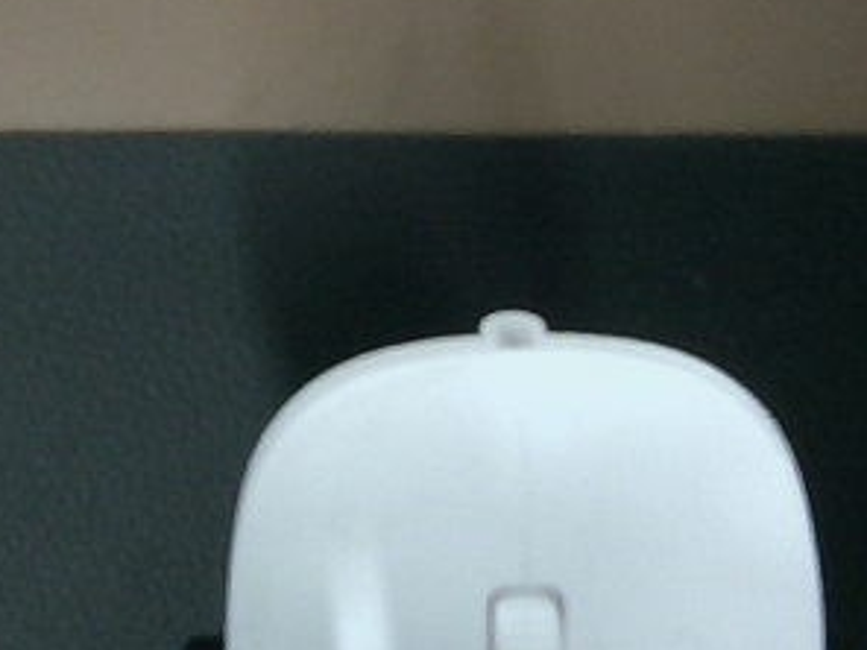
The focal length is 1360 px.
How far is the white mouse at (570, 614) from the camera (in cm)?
13.1
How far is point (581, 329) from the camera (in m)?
0.16
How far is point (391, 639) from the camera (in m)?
0.13
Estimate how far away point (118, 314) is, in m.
0.16
